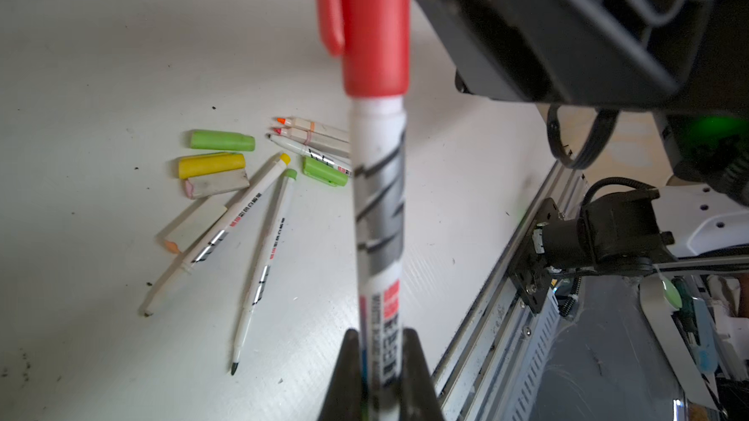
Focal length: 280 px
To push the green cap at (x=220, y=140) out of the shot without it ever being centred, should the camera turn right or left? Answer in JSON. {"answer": "right"}
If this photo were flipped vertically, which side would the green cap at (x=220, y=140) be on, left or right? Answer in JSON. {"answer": "left"}
